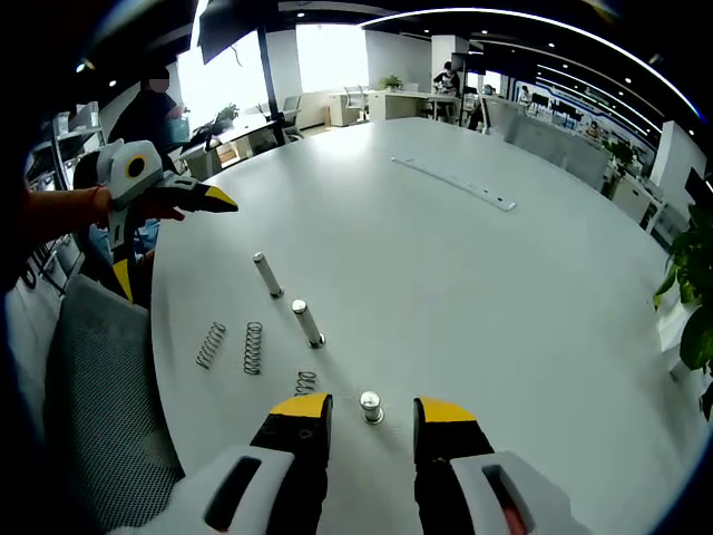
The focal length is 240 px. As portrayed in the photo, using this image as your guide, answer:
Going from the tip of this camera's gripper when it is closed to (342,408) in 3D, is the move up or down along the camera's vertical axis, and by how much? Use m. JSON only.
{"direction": "down", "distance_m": 0.039}

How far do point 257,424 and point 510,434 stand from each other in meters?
0.217

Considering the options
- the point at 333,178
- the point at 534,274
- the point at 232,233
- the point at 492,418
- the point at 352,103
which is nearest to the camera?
the point at 492,418

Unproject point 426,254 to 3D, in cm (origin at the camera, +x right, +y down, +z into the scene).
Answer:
(7.3, -3.7, 28.4)

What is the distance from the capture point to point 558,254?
27.9cm

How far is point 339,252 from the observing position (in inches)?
11.59

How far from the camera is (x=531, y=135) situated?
0.637 meters

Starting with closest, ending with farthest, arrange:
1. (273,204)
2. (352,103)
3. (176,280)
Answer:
(176,280), (273,204), (352,103)

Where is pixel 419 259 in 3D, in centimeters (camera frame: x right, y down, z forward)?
(6.4, -3.1, 28.1)

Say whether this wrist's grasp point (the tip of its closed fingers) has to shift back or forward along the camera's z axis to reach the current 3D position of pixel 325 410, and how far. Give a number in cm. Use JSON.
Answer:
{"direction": "back", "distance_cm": 3.6}

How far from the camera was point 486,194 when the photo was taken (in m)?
0.389

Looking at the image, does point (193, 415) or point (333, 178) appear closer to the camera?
point (193, 415)

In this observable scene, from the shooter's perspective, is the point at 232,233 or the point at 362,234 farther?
the point at 232,233

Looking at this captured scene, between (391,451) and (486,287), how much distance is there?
0.652ft

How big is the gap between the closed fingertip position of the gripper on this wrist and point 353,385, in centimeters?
6.7

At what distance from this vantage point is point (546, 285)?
0.794 feet

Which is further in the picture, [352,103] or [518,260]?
[352,103]

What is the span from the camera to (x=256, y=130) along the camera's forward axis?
67.0 cm

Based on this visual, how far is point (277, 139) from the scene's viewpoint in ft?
2.715

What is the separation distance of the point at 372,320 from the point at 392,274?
0.064 m

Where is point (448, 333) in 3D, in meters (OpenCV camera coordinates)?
(0.078, 0.047, 0.213)

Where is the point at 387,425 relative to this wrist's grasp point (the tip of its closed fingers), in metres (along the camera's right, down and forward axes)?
(0.012, 0.049, 0.038)

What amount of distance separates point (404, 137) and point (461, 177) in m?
0.339

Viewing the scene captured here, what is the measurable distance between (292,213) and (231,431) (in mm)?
327

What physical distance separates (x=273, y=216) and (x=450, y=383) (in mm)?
354

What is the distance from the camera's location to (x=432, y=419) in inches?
3.33

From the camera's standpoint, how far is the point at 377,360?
201mm
